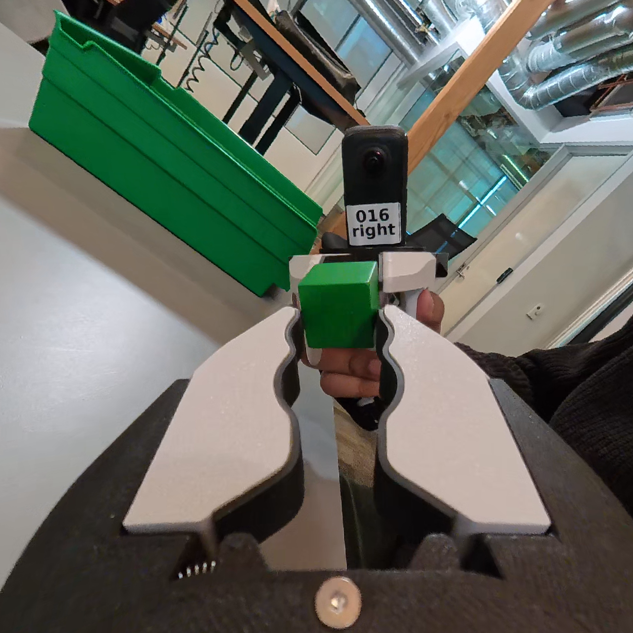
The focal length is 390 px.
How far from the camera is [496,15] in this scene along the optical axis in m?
3.379

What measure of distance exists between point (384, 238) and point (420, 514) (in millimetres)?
244

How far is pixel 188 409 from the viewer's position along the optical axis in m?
0.086

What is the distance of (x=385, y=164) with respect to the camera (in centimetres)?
26.6

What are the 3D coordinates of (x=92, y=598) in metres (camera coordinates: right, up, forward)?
(-0.031, -0.039, 0.054)

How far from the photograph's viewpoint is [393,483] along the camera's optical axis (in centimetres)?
6.8

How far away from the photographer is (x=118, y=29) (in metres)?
3.013

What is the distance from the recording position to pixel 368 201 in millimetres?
279

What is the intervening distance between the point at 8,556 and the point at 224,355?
0.107m

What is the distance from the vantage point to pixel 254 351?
104 millimetres

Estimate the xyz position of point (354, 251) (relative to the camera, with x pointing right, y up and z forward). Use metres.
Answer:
(0.026, 0.041, 0.251)

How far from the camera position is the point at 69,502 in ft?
0.223

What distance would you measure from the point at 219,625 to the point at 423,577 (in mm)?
27

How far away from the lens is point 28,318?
21.6 cm

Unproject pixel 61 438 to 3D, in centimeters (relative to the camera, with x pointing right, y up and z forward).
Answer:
(-11.0, -5.3, 17.4)
